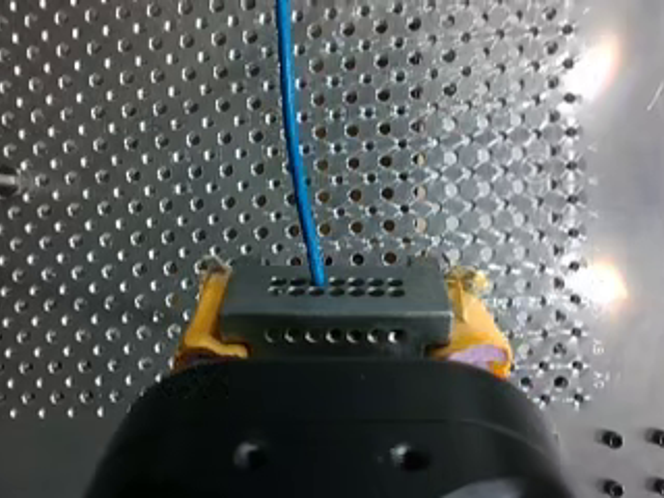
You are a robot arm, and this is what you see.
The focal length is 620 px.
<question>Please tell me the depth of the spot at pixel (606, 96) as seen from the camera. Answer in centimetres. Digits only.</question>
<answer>38.8</answer>
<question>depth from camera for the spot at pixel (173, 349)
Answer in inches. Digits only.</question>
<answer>16.2</answer>
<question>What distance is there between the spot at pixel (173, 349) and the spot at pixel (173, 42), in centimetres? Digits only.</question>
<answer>20.1</answer>
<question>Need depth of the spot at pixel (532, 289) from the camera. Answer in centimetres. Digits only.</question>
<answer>39.6</answer>
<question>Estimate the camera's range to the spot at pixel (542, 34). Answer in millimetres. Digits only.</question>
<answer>387</answer>
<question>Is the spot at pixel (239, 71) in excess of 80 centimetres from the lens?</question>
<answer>No</answer>
